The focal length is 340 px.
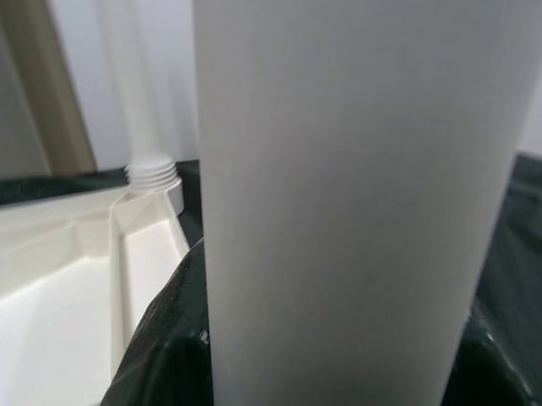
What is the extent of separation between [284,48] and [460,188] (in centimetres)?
3.4

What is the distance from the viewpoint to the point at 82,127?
516 millimetres

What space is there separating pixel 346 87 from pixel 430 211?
24 millimetres

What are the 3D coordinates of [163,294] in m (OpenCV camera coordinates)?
(-0.021, 0.018, 0.066)

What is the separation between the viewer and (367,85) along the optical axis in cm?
4.6

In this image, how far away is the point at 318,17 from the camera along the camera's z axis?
4.5 cm

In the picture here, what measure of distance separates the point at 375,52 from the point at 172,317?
0.05m

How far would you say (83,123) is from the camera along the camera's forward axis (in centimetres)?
51.5

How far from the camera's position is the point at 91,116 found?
51.2 cm

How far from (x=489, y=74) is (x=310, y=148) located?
27 mm

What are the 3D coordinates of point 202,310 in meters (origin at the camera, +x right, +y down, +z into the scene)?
(-0.012, 0.020, 0.061)

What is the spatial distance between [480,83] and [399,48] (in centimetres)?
1.4

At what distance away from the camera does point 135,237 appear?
1.097 feet

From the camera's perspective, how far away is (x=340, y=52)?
45 mm

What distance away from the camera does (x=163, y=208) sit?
0.36 meters

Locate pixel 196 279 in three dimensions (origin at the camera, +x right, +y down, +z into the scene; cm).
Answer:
(-1.4, 1.6, 6.6)

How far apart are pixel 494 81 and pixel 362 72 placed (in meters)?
0.02

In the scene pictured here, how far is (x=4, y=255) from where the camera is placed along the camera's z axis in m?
0.28
